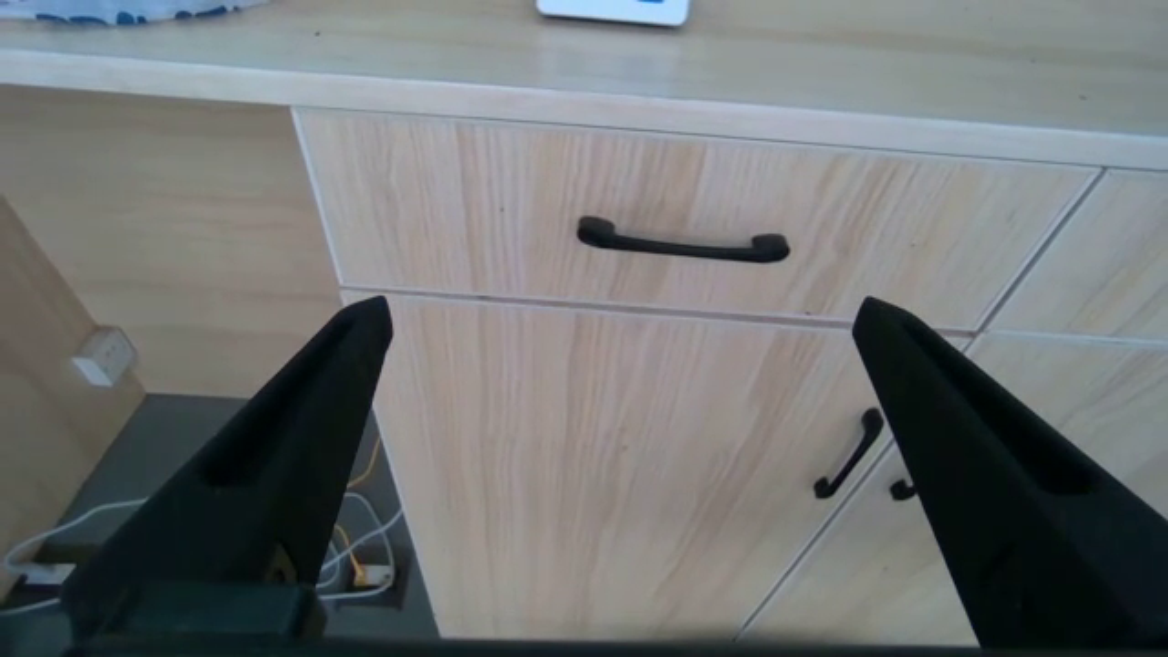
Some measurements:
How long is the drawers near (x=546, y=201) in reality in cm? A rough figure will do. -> 45 cm
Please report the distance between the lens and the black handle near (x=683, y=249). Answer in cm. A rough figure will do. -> 37 cm
